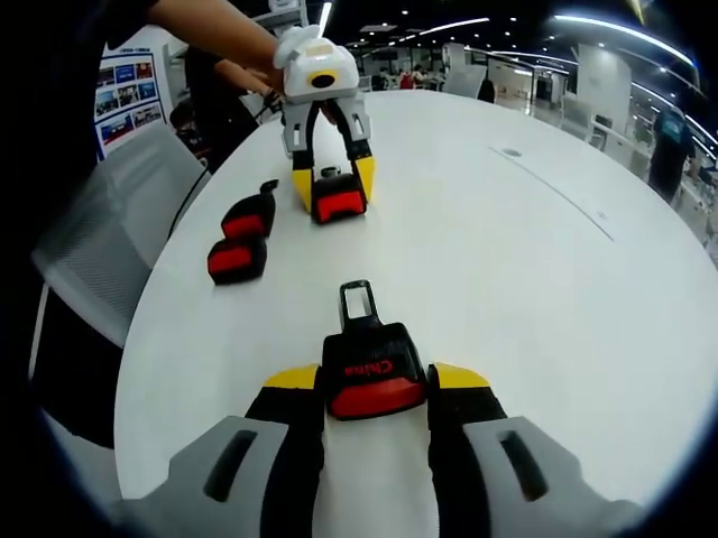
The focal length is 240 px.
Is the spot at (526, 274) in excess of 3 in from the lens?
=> Yes
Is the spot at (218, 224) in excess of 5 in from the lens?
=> Yes
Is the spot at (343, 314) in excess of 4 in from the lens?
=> Yes
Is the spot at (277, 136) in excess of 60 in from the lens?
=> No
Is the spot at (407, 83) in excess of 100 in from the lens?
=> Yes
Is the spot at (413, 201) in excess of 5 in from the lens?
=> Yes
